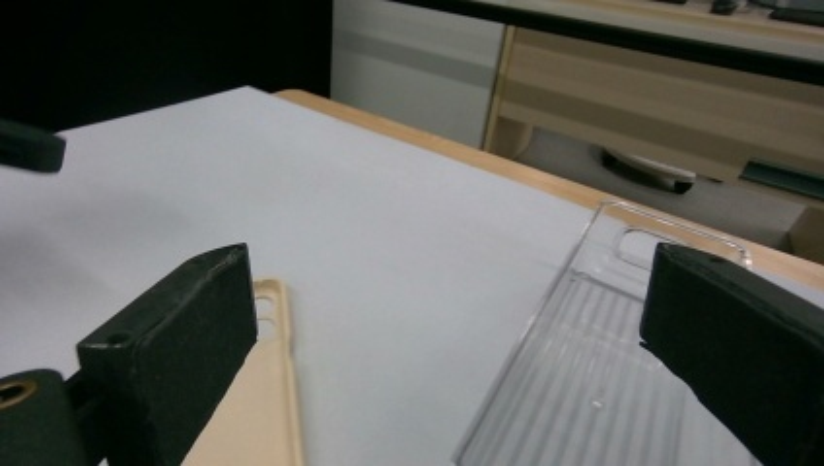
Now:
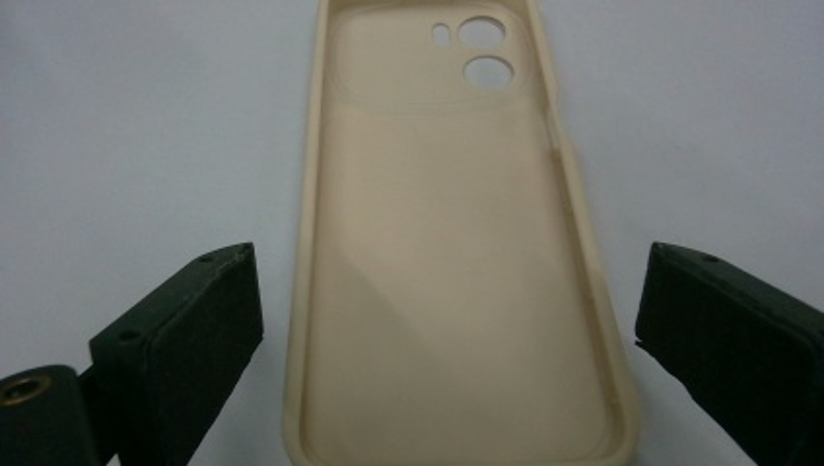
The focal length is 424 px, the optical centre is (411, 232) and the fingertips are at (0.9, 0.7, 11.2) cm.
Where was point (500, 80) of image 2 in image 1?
[268, 330]
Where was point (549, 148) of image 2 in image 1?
[283, 373]
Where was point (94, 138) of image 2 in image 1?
out of view
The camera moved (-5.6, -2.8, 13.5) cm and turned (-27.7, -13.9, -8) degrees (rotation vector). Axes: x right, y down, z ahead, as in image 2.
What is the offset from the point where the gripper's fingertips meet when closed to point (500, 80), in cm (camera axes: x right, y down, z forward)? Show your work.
Match in image 1: (268, 330)
Lens distortion: small
Corrected for the turn = (268, 330) rotated by (27.7, 13.9, 8) degrees = (379, 108)
Parallax in x = 379 - 500 = -121 px
Pixels from centre = 379 - 411 = -32 px
Depth = (focal length * move right - pixels from centre * move ahead) / parallax = (424 * (-5.6) - (-32) * 13.5) / (-121) = (-2374.4 - (-432)) / (-121) = -1942.4 / (-121) = 16.1 cm
Right of the camera = (x - centre x) * depth / focal length = (500 - 411) * 16.1 / 424 = 3.4 cm
Down from the camera = (y - centre y) * depth / focal length = (80 - 232) * 16.1 / 424 = -5.8 cm
From the fingertips = (right, down, depth) - fingertips = (3.4, -5.8, 16.1) - (0.9, 0.7, 11.2) = (2.5, -6.5, 4.9) cm
Between the fingers? no
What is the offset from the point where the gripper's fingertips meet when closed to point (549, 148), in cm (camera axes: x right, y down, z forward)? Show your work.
Match in image 1: (283, 373)
Lens distortion: small
Corrected for the turn = (283, 373) rotated by (27.7, 13.9, 8) degrees = (390, 150)
Parallax in x = 390 - 549 = -159 px
Pixels from centre = 390 - 411 = -21 px
Depth = (focal length * move right - pixels from centre * move ahead) / parallax = (424 * (-5.6) - (-21) * 13.5) / (-159) = (-2374.4 - (-283.5)) / (-159) = -2090.9 / (-159) = 13.2 cm
Right of the camera = (x - centre x) * depth / focal length = (549 - 411) * 13.2 / 424 = 4.3 cm
Down from the camera = (y - centre y) * depth / focal length = (148 - 232) * 13.2 / 424 = -2.6 cm
From the fingertips = (right, down, depth) - fingertips = (4.3, -2.6, 13.2) - (0.9, 0.7, 11.2) = (3.4, -3.3, 2.0) cm
Between the fingers? no
